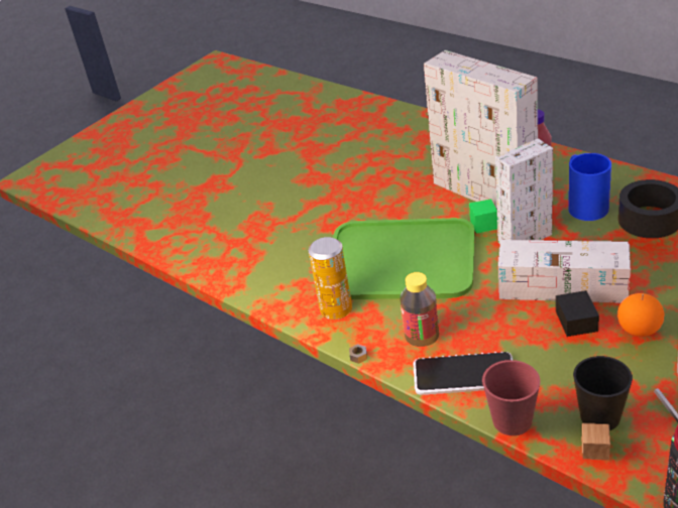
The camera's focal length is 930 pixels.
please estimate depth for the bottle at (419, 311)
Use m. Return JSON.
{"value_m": 1.39}
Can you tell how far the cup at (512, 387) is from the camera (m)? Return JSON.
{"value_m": 1.29}
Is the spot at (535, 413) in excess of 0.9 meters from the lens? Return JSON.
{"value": true}
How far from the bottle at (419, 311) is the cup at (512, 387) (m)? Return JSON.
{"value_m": 0.18}
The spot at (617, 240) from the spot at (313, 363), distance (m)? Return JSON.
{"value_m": 1.29}
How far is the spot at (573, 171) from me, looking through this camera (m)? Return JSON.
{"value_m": 1.58}
